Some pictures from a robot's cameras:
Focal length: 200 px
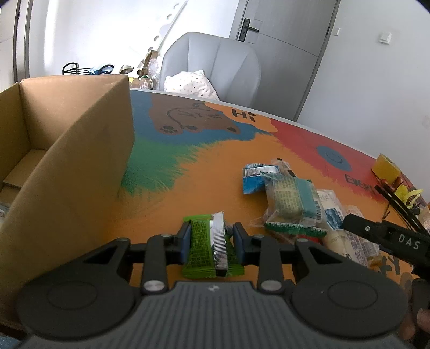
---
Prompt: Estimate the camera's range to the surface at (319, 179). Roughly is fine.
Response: Around 291 mm.

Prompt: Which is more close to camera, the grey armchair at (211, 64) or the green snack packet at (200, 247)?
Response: The green snack packet.

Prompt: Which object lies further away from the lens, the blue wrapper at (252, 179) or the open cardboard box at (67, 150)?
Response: The blue wrapper.

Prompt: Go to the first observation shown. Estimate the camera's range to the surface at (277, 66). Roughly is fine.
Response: Around 1549 mm.

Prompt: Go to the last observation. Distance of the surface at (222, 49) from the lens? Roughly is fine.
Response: Around 832 mm.

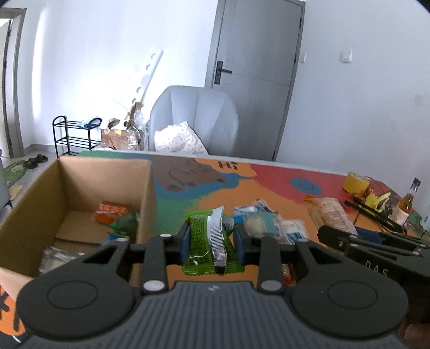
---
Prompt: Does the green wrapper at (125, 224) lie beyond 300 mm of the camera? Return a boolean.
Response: False

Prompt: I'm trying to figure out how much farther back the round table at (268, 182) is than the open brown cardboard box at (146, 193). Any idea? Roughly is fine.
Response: Around 276 mm.

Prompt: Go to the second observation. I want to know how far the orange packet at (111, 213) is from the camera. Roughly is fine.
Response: Around 256 mm.

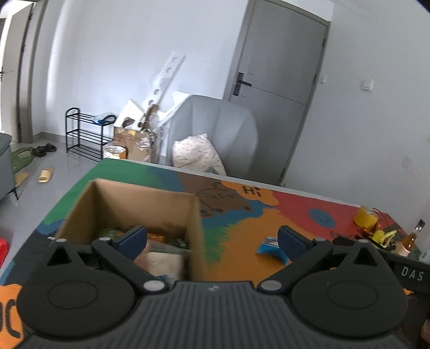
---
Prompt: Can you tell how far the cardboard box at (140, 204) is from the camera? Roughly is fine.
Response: Around 268 mm.

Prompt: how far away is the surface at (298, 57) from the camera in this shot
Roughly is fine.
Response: Around 1559 mm.

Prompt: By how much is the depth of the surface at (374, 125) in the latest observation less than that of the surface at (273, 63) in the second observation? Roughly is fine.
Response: 780 mm.

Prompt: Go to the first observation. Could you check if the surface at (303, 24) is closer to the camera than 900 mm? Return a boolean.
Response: False

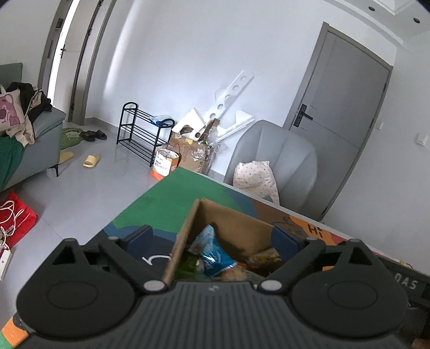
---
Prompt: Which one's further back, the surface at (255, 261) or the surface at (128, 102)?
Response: The surface at (128, 102).

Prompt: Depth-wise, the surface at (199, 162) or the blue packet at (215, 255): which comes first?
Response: The blue packet at (215, 255).

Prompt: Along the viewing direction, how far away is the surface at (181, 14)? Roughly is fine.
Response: Around 1588 mm.

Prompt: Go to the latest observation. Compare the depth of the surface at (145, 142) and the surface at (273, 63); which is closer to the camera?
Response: The surface at (273, 63).

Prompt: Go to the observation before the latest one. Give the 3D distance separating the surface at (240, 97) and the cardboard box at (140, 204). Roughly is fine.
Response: Around 1766 mm.

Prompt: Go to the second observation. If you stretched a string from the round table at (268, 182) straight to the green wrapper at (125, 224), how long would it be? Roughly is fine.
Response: Around 352 mm.

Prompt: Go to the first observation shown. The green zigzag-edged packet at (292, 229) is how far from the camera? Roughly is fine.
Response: Around 155 mm.

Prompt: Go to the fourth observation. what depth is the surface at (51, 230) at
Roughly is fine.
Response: Around 907 mm.

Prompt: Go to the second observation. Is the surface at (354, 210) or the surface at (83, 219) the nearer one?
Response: The surface at (83, 219).

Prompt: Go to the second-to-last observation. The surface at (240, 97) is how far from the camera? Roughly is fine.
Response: Around 1789 mm.

